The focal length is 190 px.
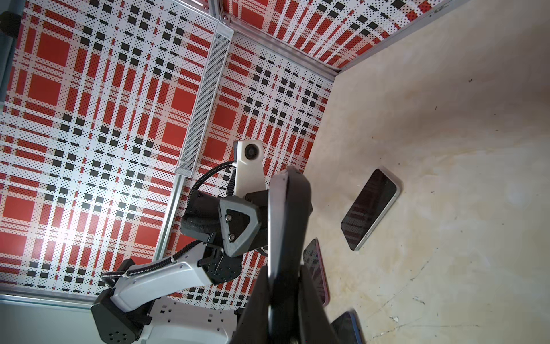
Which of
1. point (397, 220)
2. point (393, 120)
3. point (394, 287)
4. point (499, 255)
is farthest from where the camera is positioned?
point (393, 120)

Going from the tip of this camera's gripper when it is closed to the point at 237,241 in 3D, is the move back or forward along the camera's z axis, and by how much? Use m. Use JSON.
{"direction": "forward", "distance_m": 0.124}

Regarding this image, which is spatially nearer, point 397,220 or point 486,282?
point 486,282

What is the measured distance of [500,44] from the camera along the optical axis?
244 mm

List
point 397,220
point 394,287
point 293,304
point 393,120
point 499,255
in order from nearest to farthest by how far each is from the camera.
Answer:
point 293,304 → point 499,255 → point 394,287 → point 397,220 → point 393,120

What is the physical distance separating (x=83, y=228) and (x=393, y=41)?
42.29 inches

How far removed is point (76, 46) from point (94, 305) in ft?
2.248

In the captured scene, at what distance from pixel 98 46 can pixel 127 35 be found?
91mm

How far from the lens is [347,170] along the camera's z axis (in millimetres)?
472

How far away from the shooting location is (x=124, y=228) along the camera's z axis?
2.247 feet

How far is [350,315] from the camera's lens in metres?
0.331

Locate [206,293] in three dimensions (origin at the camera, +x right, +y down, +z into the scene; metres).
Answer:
(-0.293, 0.481, 0.787)

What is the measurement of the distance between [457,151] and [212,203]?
1.171ft

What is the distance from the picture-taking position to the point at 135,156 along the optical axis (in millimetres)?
659

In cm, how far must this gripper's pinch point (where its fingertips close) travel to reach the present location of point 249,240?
11.7

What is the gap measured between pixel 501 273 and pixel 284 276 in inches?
9.93

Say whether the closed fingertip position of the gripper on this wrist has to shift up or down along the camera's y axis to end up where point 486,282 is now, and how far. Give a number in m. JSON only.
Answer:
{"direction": "down", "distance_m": 0.058}

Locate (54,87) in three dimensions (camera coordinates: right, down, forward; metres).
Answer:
(-0.680, -0.229, 0.584)

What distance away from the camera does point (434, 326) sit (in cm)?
22.5

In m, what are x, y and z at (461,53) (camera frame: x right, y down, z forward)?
(0.273, -0.161, 0.288)

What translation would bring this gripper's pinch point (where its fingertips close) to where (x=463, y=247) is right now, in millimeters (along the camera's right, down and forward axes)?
(213, 35, 125)

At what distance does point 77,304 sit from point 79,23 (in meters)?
0.859

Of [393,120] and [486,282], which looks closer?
[486,282]

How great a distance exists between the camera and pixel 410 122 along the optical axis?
0.338 metres

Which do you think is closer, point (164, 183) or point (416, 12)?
point (416, 12)

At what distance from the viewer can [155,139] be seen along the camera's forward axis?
0.665 metres

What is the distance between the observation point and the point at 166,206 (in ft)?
2.311
